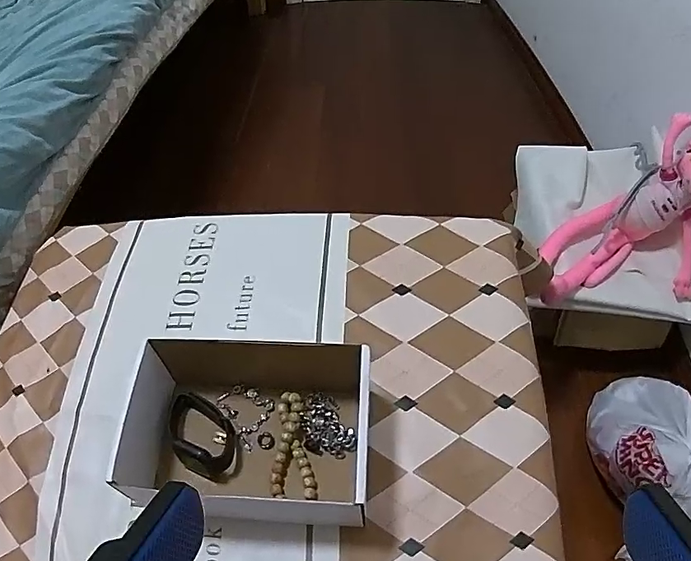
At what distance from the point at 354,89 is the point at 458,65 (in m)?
0.427

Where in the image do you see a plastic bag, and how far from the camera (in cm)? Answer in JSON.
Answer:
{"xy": [658, 450], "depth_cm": 59.5}

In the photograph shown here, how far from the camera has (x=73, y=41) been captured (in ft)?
2.406

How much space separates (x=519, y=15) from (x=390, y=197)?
113.1 cm

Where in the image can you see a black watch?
(203, 433)

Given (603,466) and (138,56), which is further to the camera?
(138,56)

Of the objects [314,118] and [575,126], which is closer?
[575,126]

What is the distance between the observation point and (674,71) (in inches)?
31.55

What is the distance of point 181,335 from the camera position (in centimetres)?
46.5

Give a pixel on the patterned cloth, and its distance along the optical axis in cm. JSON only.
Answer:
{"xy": [449, 424], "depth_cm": 39.3}

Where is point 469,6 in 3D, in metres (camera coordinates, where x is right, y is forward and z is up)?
(0.557, 2.187, 1.369)

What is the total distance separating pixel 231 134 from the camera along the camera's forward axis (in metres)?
1.477

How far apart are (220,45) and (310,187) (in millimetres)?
1099

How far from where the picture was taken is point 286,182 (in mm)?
1313

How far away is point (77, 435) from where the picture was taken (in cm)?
40.2

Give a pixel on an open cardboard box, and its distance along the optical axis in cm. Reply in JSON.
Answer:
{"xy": [137, 408], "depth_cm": 35.5}

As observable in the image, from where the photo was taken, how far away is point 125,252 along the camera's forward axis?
21.35 inches

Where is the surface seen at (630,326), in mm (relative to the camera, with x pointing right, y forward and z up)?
(503, 798, -73)

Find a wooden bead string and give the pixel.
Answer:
(296,454)

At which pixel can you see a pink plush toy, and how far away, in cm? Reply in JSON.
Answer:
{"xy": [638, 219], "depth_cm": 79.9}

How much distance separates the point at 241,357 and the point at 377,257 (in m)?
0.188

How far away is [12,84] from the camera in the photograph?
64.6cm

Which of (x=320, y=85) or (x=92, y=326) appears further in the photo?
(x=320, y=85)
